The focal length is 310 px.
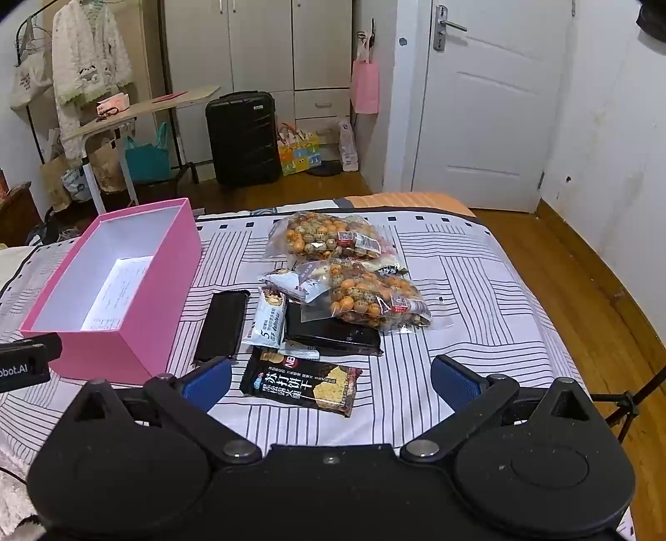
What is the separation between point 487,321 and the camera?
15.27 inches

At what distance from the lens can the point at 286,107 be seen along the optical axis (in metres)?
1.54

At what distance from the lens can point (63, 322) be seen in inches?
13.51

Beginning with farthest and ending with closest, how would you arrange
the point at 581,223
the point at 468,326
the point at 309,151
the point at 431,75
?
1. the point at 309,151
2. the point at 581,223
3. the point at 431,75
4. the point at 468,326

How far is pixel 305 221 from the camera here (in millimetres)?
449

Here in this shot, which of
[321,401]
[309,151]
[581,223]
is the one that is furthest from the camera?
[309,151]

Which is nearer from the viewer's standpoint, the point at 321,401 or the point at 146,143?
the point at 321,401

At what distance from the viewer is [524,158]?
1.26 metres

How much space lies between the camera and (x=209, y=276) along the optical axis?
46.5 cm

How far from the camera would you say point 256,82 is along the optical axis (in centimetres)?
138.8

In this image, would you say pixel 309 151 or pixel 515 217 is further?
pixel 309 151

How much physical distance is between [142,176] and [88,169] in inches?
21.36

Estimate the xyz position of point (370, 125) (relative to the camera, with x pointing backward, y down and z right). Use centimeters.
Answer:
(-138.7, -82.5, 20.3)

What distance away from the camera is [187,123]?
141.2 centimetres

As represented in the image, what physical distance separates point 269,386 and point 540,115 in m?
1.65

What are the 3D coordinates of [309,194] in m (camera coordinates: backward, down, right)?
(-1.552, -0.496, -0.102)

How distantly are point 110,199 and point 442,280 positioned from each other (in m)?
1.68

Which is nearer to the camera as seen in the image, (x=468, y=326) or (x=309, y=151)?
(x=468, y=326)

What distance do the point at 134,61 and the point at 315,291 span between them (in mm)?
1791

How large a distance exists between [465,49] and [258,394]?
4.624 feet

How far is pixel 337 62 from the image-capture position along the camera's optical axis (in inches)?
55.32

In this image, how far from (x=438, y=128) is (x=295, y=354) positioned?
1.24 m

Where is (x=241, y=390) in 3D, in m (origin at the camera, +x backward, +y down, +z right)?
(-0.317, 0.108, -0.095)
